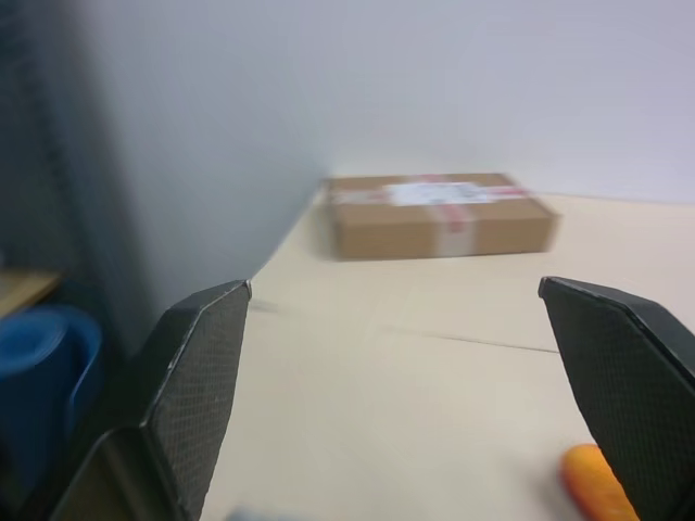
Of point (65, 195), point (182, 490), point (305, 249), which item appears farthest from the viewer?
point (65, 195)

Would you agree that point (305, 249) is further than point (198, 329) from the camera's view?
Yes

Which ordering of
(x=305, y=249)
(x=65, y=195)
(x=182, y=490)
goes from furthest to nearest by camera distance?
(x=65, y=195) → (x=305, y=249) → (x=182, y=490)

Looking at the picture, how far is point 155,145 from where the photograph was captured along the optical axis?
31.71 inches

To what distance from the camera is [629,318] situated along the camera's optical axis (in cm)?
7.1

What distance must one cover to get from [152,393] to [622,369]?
0.074 m

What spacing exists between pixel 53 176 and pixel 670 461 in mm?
921

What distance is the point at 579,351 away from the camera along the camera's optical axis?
0.282 feet

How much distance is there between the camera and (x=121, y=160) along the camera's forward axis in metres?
0.840

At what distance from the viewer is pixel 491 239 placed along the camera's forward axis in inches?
19.26

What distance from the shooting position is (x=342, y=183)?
0.568 metres

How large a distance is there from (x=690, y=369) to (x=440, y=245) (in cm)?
43.5

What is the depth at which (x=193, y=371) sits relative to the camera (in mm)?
67

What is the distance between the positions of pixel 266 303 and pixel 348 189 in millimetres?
226

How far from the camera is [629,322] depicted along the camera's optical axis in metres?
0.070

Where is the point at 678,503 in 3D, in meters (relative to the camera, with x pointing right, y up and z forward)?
(0.048, -0.035, 0.062)

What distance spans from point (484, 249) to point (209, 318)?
45.8cm

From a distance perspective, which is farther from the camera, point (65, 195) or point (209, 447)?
point (65, 195)

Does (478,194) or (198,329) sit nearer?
(198,329)

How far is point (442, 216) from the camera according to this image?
487 mm

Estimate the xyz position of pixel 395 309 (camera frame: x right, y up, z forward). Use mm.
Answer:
(44, -43, 387)

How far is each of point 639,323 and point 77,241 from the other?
0.924m

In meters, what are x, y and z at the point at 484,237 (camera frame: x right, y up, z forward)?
(0.156, 0.028, 0.487)
